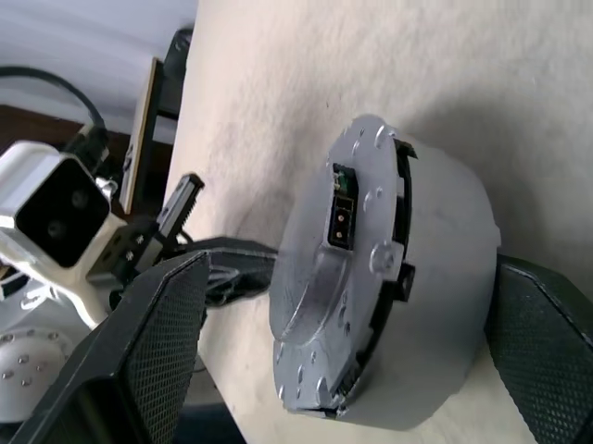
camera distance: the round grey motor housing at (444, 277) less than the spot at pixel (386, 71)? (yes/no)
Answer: Yes
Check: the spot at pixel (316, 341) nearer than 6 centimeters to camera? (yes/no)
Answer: No
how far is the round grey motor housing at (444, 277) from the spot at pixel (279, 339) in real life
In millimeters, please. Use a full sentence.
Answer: The spot at pixel (279, 339) and the round grey motor housing at (444, 277) sit about 55 millimeters from each other.
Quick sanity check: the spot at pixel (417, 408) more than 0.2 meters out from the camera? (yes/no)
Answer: No
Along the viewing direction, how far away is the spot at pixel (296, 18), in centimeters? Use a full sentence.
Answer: The camera is separated from the spot at pixel (296, 18) by 24.4 centimeters.
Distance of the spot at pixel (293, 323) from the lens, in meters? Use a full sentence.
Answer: The z-distance from the camera to the spot at pixel (293, 323) is 0.103 meters.
